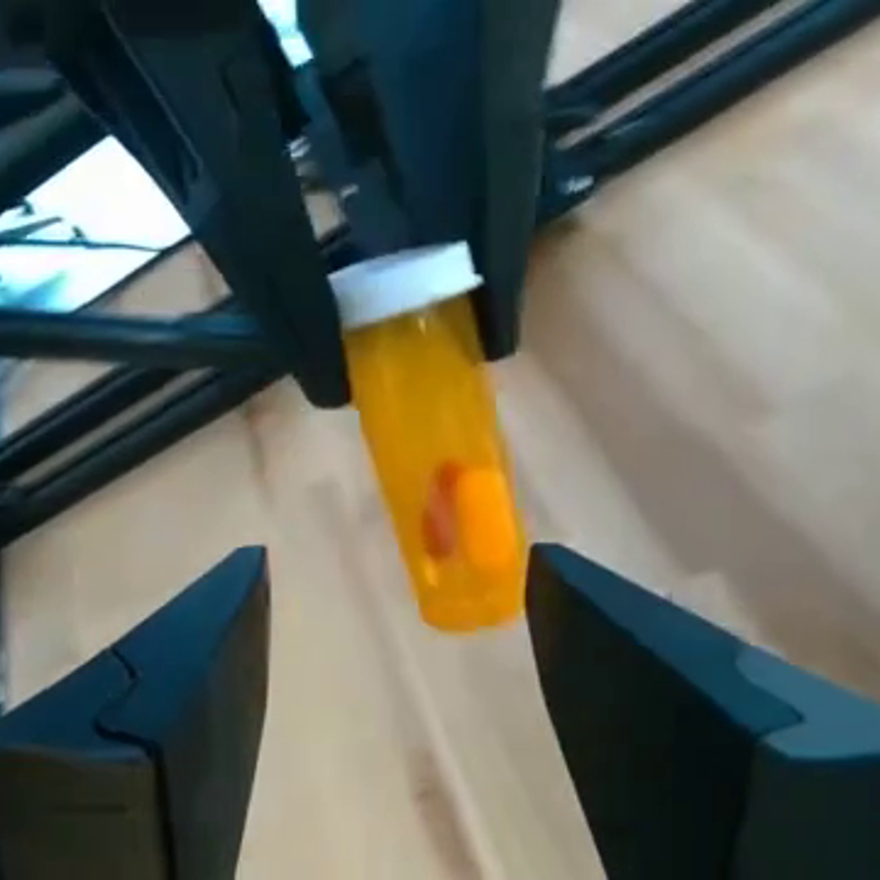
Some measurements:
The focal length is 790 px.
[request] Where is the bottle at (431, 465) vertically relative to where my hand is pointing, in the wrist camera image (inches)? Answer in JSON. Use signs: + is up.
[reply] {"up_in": 0.3}
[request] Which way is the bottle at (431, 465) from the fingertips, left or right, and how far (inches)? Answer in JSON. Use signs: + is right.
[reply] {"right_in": 0.2}
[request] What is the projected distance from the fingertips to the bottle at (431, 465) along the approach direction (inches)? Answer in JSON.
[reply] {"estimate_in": 0.7}
